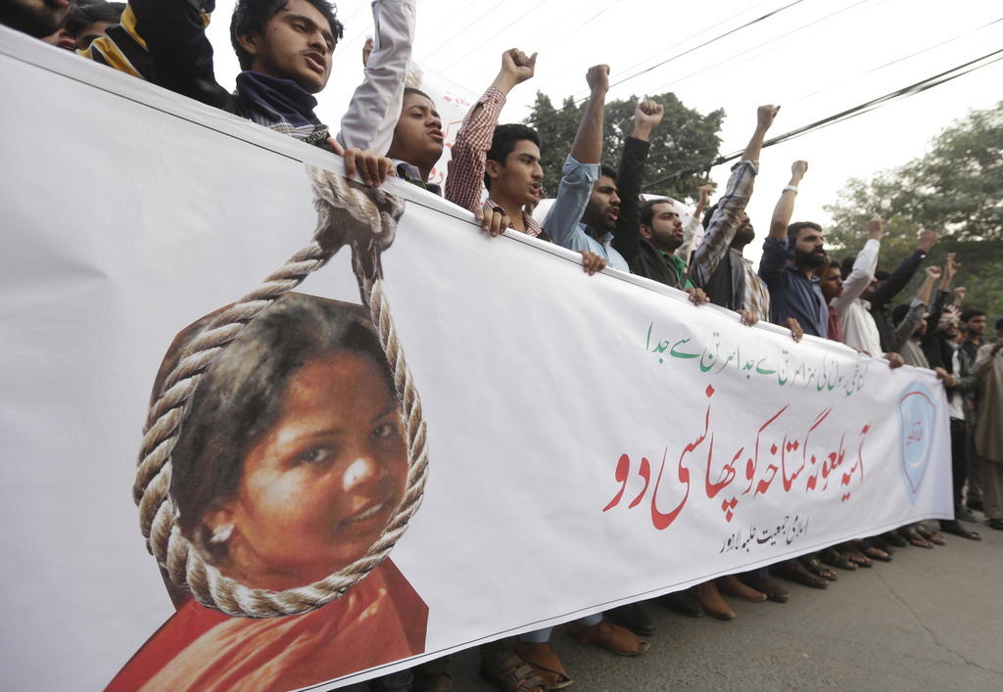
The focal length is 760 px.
Distance between the rolled-up shirt sleeve seen at (472, 150) and the brown dress shoe seen at (609, 638) please
[A] 92 centimetres [B] 151 centimetres
B
Compared to 4 centimetres, is the brown dress shoe seen at (609, 638) wider?
[A] Yes [B] No
A
Checking: how far is the brown dress shoe seen at (609, 638) from my camera right now?
[A] 125 centimetres [B] 229 centimetres
B
